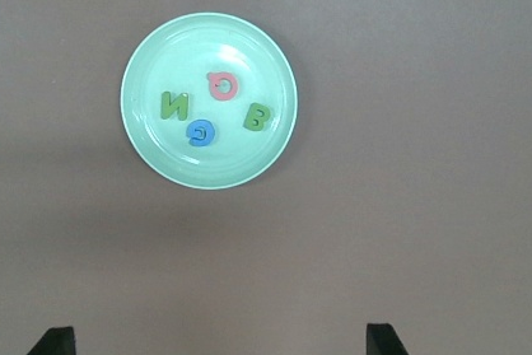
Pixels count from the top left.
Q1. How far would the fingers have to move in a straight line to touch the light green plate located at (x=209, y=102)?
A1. 17 in

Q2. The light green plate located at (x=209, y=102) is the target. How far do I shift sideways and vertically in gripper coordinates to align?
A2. 1 in to the left, 3 in up

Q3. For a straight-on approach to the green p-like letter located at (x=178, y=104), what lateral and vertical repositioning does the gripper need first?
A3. 3 in to the left, 3 in up

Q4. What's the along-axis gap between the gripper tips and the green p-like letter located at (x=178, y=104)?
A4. 17 in

